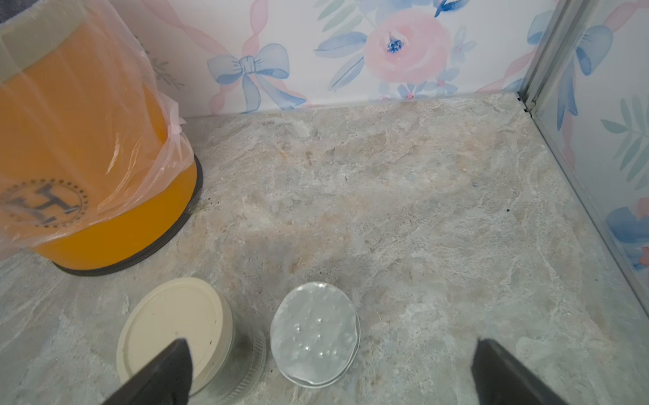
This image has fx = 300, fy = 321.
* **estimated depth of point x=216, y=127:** 55.4 centimeters
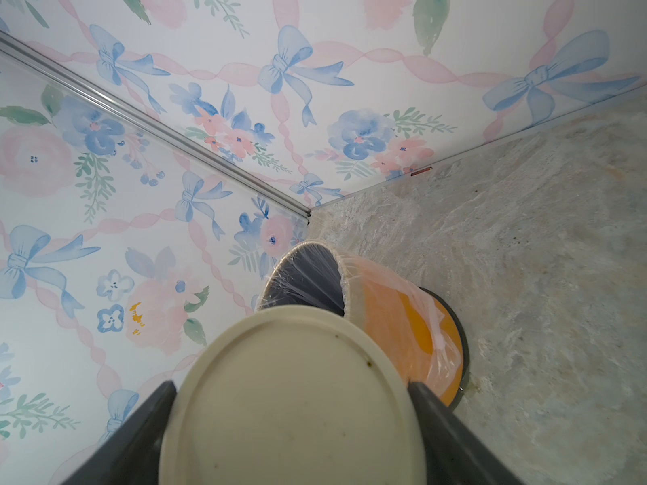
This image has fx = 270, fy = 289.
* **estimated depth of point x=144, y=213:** 67.6 centimeters
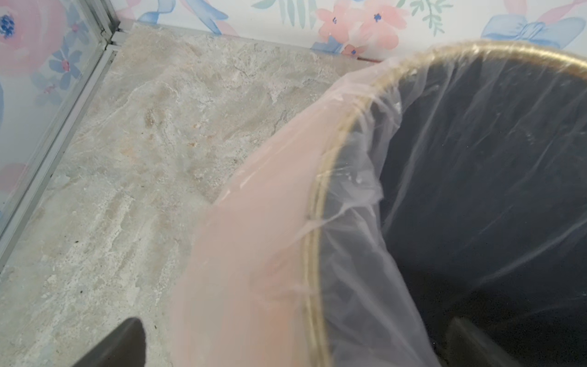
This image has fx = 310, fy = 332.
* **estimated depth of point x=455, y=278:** 26.1 centimeters
